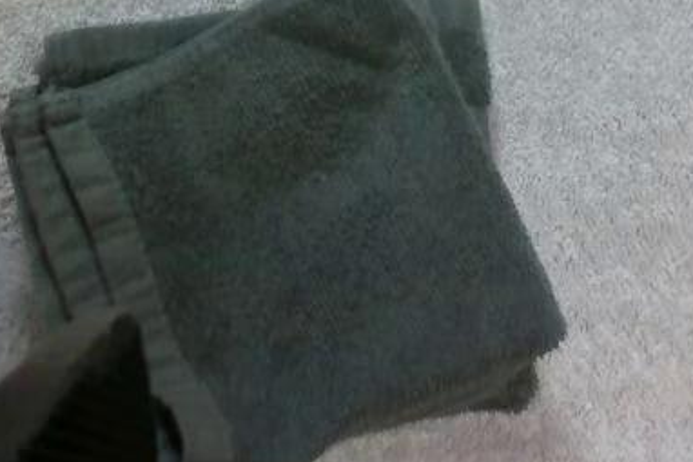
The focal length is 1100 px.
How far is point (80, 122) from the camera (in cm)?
36.4
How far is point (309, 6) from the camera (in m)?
0.367
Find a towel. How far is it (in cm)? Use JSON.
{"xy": [287, 218], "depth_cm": 35.6}
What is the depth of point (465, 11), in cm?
41.5
